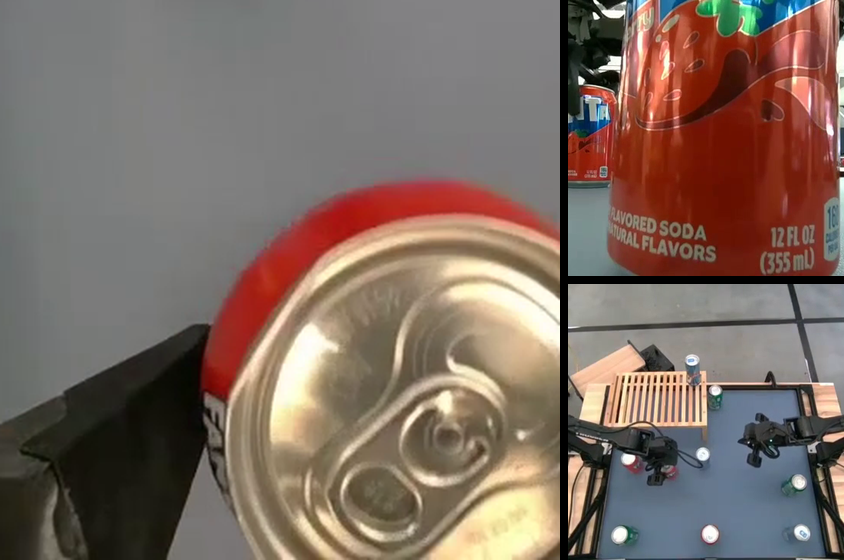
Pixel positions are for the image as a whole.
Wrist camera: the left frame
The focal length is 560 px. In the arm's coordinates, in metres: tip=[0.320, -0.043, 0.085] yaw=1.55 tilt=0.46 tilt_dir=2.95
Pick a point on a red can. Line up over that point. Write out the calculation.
Red can: pixel (425, 397)
Spot straight below the gripper: (403, 353)
Error right in the picture ≈ -0.003 m
Error up in the picture ≈ -0.004 m
Picture right, in the arm's axes = (cos(yaw), sin(yaw)) = (cos(1.55), sin(1.55)) = (0.021, 1.000)
Picture up, in the arm's axes = (-sin(yaw), cos(yaw)) = (-1.000, 0.021)
Move = error right × picture right + error up × picture up = -0.003 × (0.021, 1.000) + (-0.004) × (-1.000, 0.021) = (0.004, -0.003) m
New position = tip + move = (0.320, -0.043) + (0.004, -0.003) = (0.324, -0.046) m
Distance to move = √(0.004² + (-0.003)²) = 0.005 m
Already lined up (within 0.02 m)? 0.005 < 0.02, so yes
